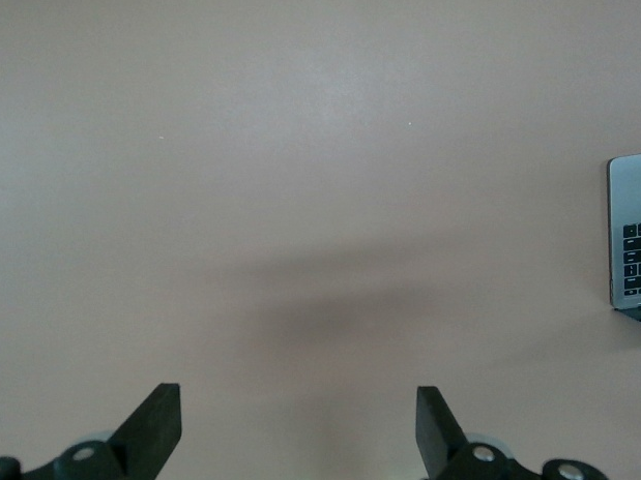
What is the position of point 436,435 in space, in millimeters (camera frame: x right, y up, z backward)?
(35, -60, -121)

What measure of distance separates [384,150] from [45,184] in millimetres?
467

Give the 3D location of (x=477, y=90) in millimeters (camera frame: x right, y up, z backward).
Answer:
(202, 192, -510)

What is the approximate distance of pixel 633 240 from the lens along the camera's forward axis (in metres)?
0.533

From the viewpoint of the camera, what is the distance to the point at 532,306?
55.9 cm

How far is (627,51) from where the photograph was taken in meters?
0.495

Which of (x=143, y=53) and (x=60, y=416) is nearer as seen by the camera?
(x=143, y=53)

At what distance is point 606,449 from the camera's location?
593 millimetres

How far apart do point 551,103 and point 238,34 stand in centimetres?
41.0

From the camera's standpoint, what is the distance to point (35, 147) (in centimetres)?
54.4

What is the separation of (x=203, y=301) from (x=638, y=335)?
62.3cm

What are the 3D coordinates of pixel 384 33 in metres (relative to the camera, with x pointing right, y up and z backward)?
(0.081, 0.259, -0.502)

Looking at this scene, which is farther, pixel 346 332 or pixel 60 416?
pixel 60 416

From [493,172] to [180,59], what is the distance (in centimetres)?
43.3

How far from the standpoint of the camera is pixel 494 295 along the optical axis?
0.558m

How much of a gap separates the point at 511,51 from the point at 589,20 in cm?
10.0

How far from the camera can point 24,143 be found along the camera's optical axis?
0.543 meters

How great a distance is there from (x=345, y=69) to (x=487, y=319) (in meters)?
0.392

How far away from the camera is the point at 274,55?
1.677 ft

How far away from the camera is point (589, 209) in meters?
0.533
